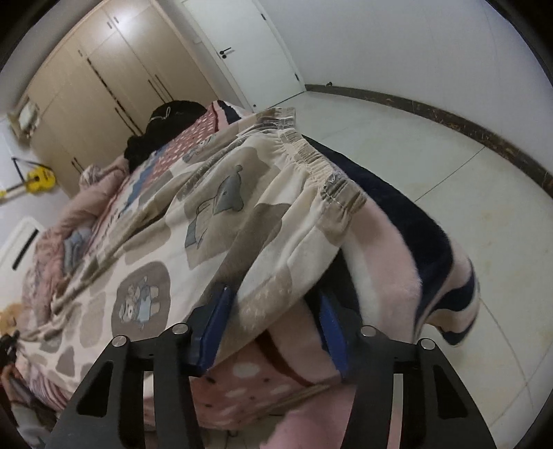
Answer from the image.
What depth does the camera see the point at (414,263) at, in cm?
10.4 centimetres
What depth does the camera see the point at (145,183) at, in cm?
52.3 centimetres
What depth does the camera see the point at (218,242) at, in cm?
14.1 centimetres
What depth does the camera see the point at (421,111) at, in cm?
95.0 centimetres
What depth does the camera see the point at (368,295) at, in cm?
10.2 centimetres
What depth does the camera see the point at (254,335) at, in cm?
10.1 centimetres
